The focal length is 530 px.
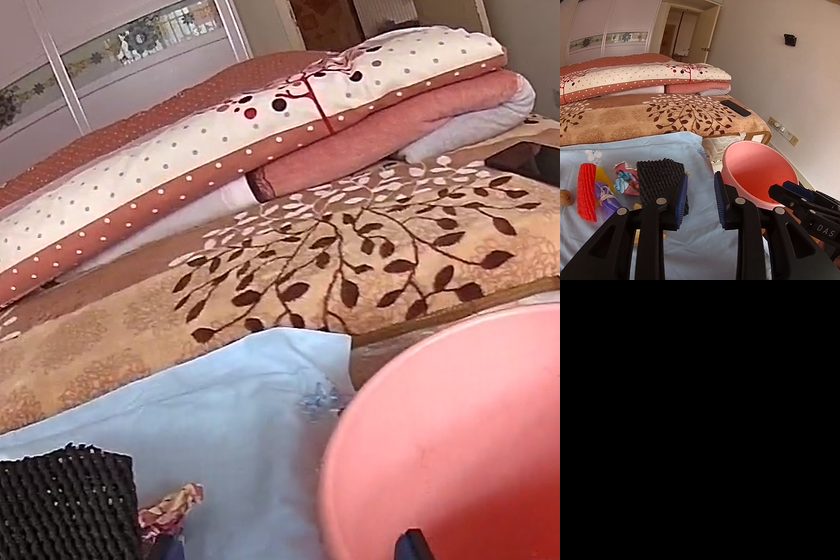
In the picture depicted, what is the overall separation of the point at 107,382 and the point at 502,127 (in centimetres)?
56.9

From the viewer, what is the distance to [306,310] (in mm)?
442

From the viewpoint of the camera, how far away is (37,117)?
252.0 cm

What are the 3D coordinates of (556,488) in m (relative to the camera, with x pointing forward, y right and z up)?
(0.316, 0.196, -0.136)

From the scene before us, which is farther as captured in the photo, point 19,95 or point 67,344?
point 19,95

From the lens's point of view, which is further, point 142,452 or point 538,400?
point 142,452

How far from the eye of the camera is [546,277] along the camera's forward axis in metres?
0.41

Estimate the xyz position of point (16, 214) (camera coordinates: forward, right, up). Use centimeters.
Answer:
(68.8, -36.7, 11.0)

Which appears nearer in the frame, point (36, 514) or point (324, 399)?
point (36, 514)

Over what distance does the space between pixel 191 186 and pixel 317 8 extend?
3094 millimetres

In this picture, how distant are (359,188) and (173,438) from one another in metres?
0.39

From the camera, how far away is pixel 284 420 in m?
0.32

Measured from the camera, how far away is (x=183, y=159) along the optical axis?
621 millimetres

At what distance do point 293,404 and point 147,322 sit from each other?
22.3 centimetres

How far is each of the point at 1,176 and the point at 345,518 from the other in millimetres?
2972

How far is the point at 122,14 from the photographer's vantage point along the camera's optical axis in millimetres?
2322

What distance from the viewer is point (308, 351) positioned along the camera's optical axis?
37.3 cm

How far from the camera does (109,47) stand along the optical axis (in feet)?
7.84

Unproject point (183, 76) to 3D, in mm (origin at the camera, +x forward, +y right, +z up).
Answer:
(2475, -466, 1022)

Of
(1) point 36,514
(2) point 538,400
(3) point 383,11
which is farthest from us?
(3) point 383,11

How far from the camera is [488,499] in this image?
32.6 centimetres

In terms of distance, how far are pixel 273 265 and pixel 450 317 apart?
0.551 ft

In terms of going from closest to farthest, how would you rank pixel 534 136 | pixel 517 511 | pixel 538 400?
pixel 538 400
pixel 517 511
pixel 534 136
